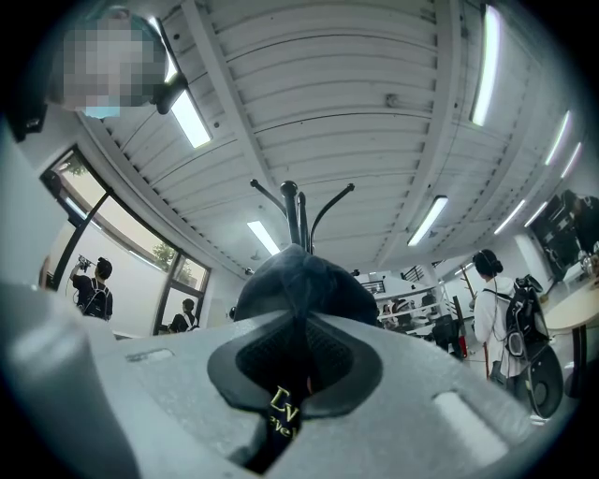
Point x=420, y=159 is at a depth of 125.9 cm.
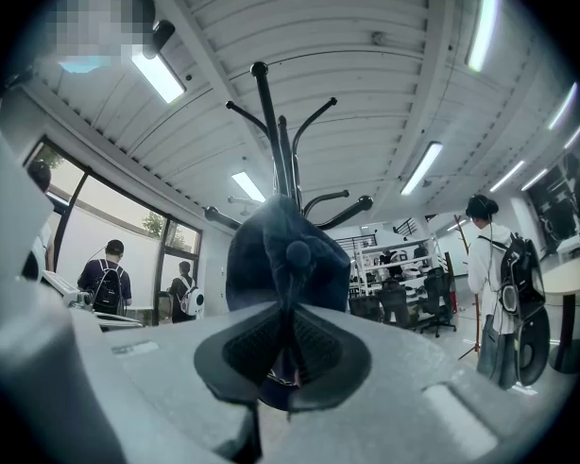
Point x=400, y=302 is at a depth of 165.3 cm.
